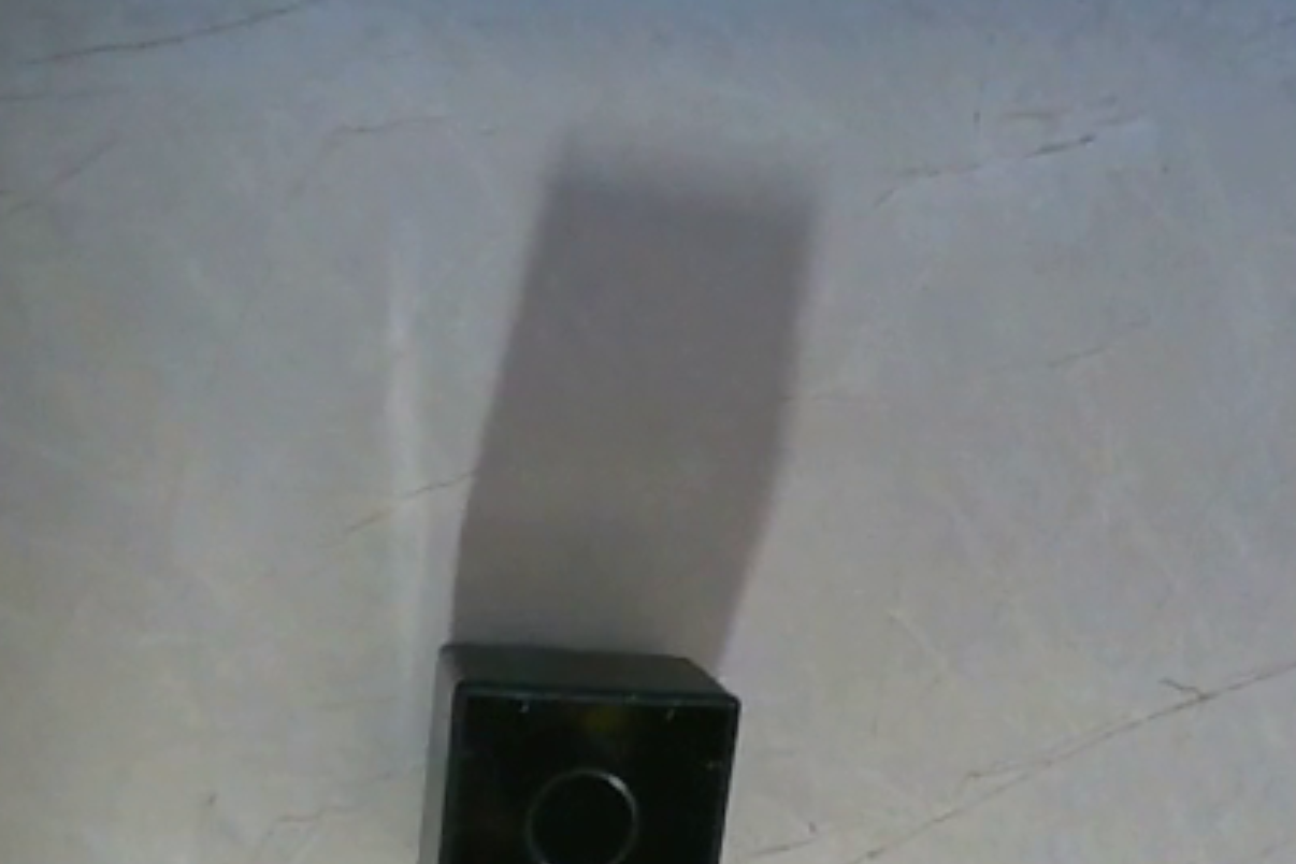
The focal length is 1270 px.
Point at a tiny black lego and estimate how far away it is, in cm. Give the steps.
Pixel: (581, 810)
Endpoints: (430, 799), (723, 818)
Size in the image = sqrt((723 - 430)^2 + (818 - 799)^2) = 294 px
True size ≈ 3.2 cm
Distance from the camera = focal length * true size / size in the image = 1270 * 3.2 / 294 = 13.8 cm
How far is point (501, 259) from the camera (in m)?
0.149
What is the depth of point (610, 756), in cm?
13.8
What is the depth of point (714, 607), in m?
0.162
